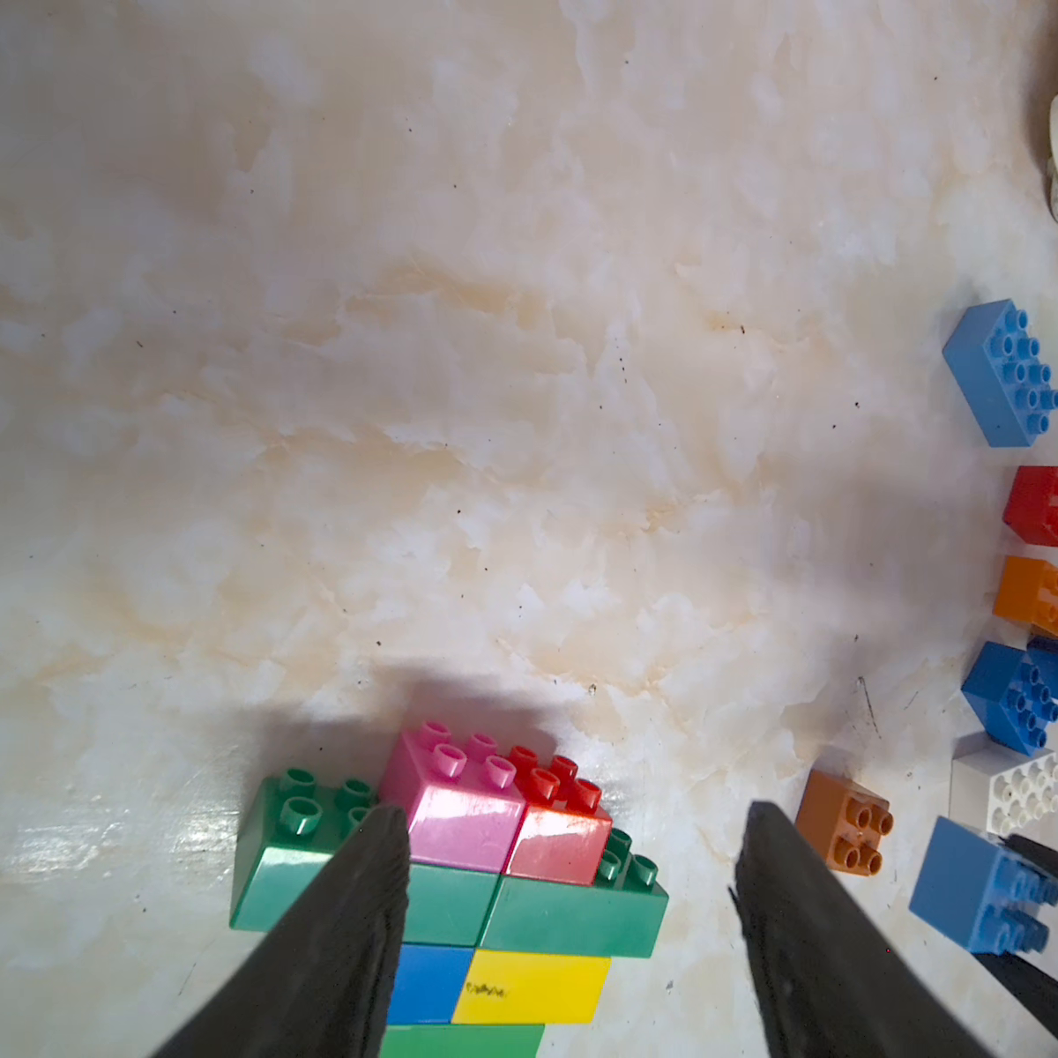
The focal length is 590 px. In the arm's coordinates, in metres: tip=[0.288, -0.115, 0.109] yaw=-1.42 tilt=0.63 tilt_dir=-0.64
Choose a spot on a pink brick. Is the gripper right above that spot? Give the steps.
Pink brick: at (451, 784)
Where the gripper would land: (422, 672)
Gap right in the picture ≈ 0.000 m
Gap up in the picture ≈ -0.020 m
Picture right, in the arm's axes = (cos(yaw), sin(yaw)) = (cos(-1.42), sin(-1.42)) = (0.150, -0.989)
Picture up, in the arm's axes = (-sin(yaw), cos(yaw)) = (0.989, 0.150)
Move = gap right · picture right + gap up · picture up = 0.000 · (0.150, -0.989) + (-0.020) · (0.989, 0.150) = (-0.020, -0.003) m
New position = tip + move = (0.288, -0.115) + (-0.020, -0.003) = (0.268, -0.118) m
Length of the move = √((-0.020)² + (-0.003)²) = 0.02022 m
Lined up (within 0.02 m)? 0.02022 ≥ 0.02, so no
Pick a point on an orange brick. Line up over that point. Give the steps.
Orange brick: at (1039, 597)
Where the gripper would land: (422, 672)
Gap right in the picture ≈ 0.318 m
Gap up in the picture ≈ -0.003 m
Picture right, in the arm's axes = (cos(yaw), sin(yaw)) = (cos(-1.42), sin(-1.42)) = (0.150, -0.989)
Picture up, in the arm's axes = (-sin(yaw), cos(yaw)) = (0.989, 0.150)
Move = gap right · picture right + gap up · picture up = 0.318 · (0.150, -0.989) + (-0.003) · (0.989, 0.150) = (0.045, -0.315) m
New position = tip + move = (0.288, -0.115) + (0.045, -0.315) = (0.333, -0.430) m
Length of the move = √(0.045² + (-0.315)²) = 0.318 m
Lined up already (within 0.02 m)? 0.318 ≥ 0.02, so no
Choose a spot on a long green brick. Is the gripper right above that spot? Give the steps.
Long green brick: at (546, 916)
Where the gripper would land: (422, 672)
Gap right in the picture ≈ 0.028 m
Gap up in the picture ≈ -0.063 m
Picture right, in the arm's axes = (cos(yaw), sin(yaw)) = (cos(-1.42), sin(-1.42)) = (0.150, -0.989)
Picture up, in the arm's axes = (-sin(yaw), cos(yaw)) = (0.989, 0.150)
Move = gap right · picture right + gap up · picture up = 0.028 · (0.150, -0.989) + (-0.063) · (0.989, 0.150) = (-0.058, -0.037) m
New position = tip + move = (0.288, -0.115) + (-0.058, -0.037) = (0.230, -0.152) m
Length of the move = √((-0.058)² + (-0.037)²) = 0.069 m
Lined up (within 0.02 m)? 0.069 ≥ 0.02, so no
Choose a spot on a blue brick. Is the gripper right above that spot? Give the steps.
Blue brick: at (980, 890)
Where the gripper would land: (422, 672)
Gap right in the picture ≈ 0.159 m
Gap up in the picture ≈ -0.069 m
Picture right, in the arm's axes = (cos(yaw), sin(yaw)) = (cos(-1.42), sin(-1.42)) = (0.150, -0.989)
Picture up, in the arm's axes = (-sin(yaw), cos(yaw)) = (0.989, 0.150)
Move = gap right · picture right + gap up · picture up = 0.159 · (0.150, -0.989) + (-0.069) · (0.989, 0.150) = (-0.044, -0.168) m
New position = tip + move = (0.288, -0.115) + (-0.044, -0.168) = (0.244, -0.283) m
Length of the move = √((-0.044)² + (-0.168)²) = 0.174 m
Lined up (within 0.02 m)? 0.174 ≥ 0.02, so no
